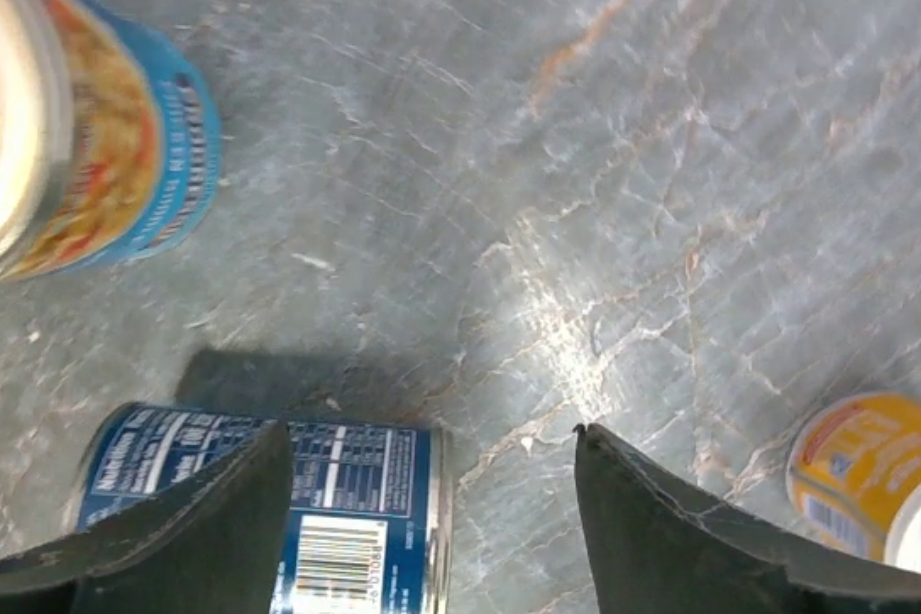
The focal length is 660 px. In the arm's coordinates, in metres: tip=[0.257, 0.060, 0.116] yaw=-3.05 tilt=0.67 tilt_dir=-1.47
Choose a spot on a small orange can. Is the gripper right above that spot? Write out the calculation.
Small orange can: pixel (886, 467)
Where the gripper would land: (435, 354)
Gap right in the picture: about 0.153 m
Gap up in the picture: about -0.030 m
Picture right, in the arm's axes = (cos(yaw), sin(yaw)) = (cos(-3.05), sin(-3.05)) = (-0.996, -0.091)
Picture up, in the arm's axes = (-sin(yaw), cos(yaw)) = (0.091, -0.996)
Move = gap right * picture right + gap up * picture up = 0.153 * (-0.996, -0.091) + (-0.030) * (0.091, -0.996) = (-0.155, 0.016) m
Target = tip + move = (0.257, 0.060) + (-0.155, 0.016) = (0.102, 0.076) m
Length of the move = sqrt((-0.155)^2 + 0.016^2) = 0.156 m
Lined up (within 0.02 m)? 0.156 >= 0.02, so no
